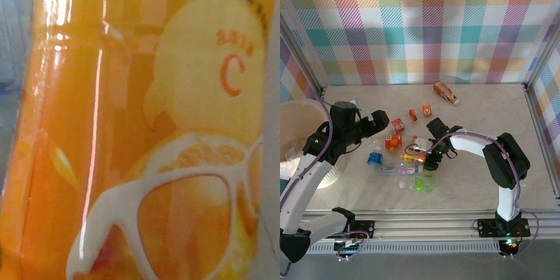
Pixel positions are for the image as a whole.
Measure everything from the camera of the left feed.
Operator: From the wrist cam's point of view, where is the yellow-labelled bottle at x=145, y=109 relative to the gripper's aim, horizontally and vertically? Reply in plain English.
Robot: 1 mm to the left and 49 mm up in the tool frame.
